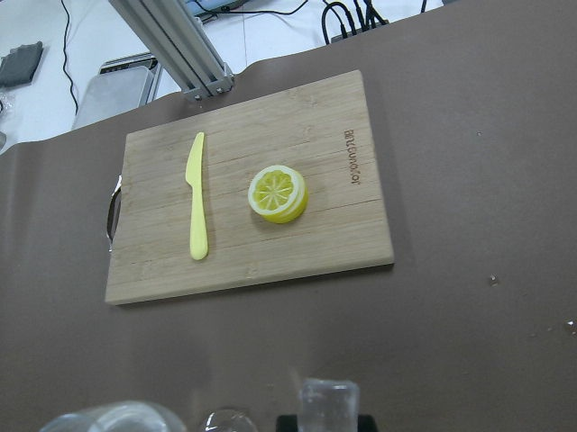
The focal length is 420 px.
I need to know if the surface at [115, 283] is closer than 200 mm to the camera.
no
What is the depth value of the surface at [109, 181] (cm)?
About 58.1 cm.
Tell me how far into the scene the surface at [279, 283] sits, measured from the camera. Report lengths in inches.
17.2 in, roughly.
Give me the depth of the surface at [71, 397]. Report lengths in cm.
It's roughly 46.4 cm from the lens.
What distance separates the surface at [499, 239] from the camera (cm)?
Approximately 38.3 cm.
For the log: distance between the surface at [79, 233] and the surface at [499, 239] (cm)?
About 50.7 cm, straight-line.
